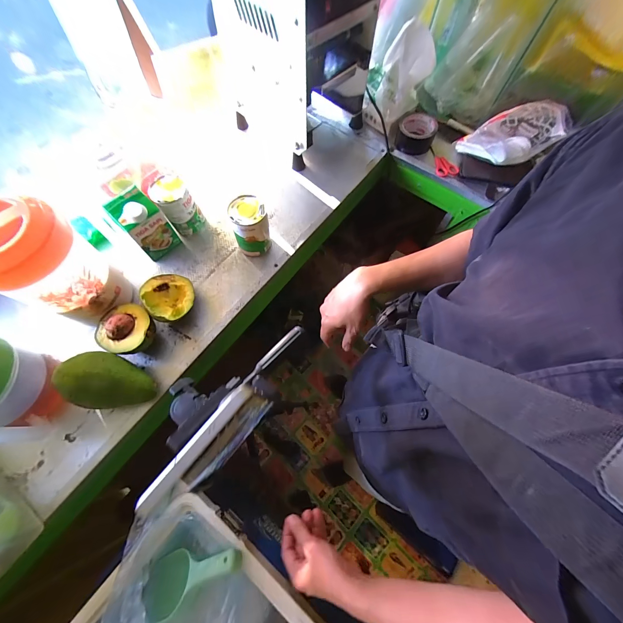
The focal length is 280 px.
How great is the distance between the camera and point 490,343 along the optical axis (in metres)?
0.205

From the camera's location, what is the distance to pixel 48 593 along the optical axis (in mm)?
627

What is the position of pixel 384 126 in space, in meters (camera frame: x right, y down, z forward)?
(0.192, -0.487, 0.725)

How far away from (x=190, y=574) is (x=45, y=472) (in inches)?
11.25

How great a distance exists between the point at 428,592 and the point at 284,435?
956 millimetres

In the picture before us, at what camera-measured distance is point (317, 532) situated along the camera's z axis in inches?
18.29

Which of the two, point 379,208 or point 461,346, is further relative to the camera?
point 379,208

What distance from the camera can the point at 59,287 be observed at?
41.1 centimetres

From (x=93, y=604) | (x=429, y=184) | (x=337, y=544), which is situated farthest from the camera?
(x=337, y=544)

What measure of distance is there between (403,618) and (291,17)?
85.5 centimetres

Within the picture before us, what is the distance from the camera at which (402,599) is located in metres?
0.352

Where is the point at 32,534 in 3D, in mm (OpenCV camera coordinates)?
(-405, 323, 400)

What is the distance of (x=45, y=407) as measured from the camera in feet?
1.512

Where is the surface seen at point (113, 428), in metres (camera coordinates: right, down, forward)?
(-0.338, 0.199, 0.470)

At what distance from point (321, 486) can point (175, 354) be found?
974mm

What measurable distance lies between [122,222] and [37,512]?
0.479m

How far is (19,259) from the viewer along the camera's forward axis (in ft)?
1.146

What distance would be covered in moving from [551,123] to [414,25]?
35.5 cm

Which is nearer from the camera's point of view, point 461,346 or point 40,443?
point 461,346

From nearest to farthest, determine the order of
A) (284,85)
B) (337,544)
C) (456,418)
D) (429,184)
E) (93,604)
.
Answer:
(456,418)
(93,604)
(284,85)
(429,184)
(337,544)

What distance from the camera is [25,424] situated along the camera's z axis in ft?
1.439

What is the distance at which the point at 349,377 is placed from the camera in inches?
54.86

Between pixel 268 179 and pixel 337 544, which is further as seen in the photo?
pixel 337 544
